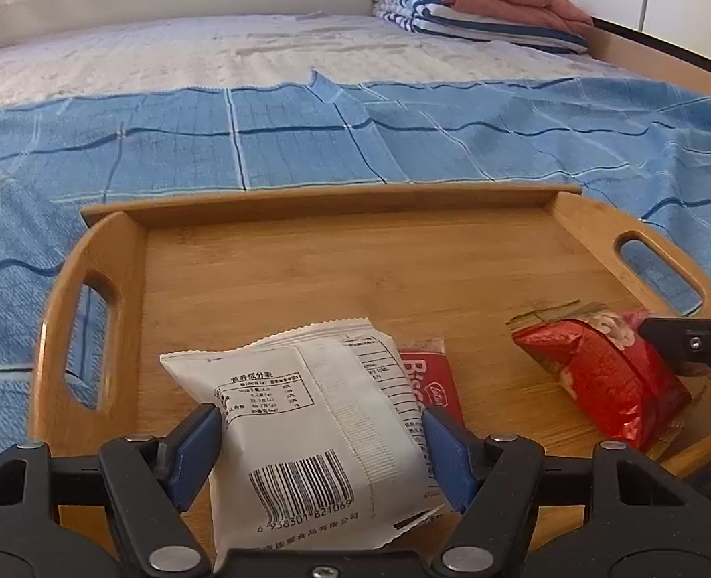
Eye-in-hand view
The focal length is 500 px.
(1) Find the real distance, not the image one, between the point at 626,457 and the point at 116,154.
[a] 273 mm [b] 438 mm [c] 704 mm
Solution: [b] 438 mm
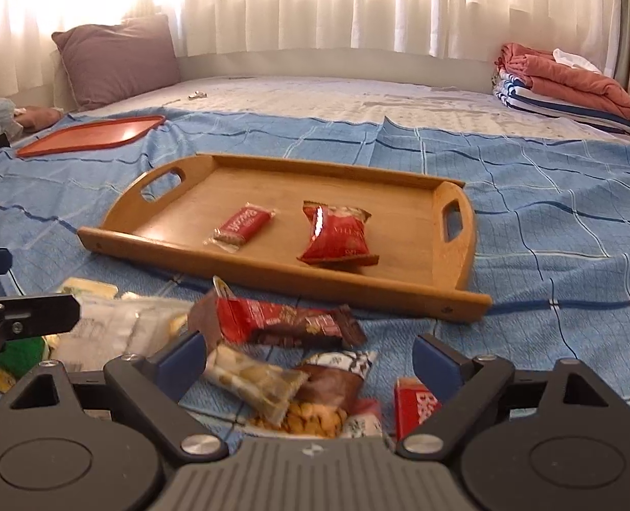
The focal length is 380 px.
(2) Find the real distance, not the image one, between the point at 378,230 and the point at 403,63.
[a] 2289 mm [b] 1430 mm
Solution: [b] 1430 mm
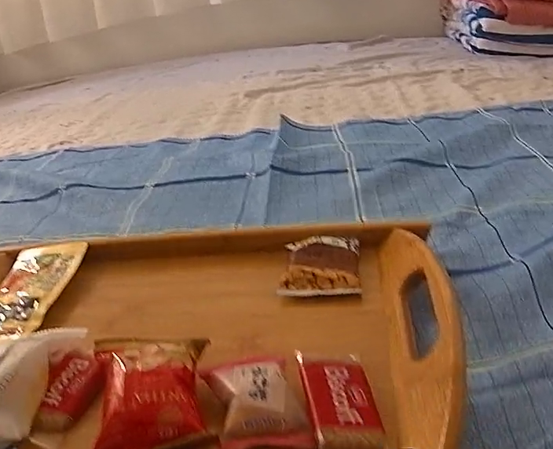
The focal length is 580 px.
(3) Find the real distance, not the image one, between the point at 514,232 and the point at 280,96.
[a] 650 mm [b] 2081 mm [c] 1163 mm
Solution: [a] 650 mm
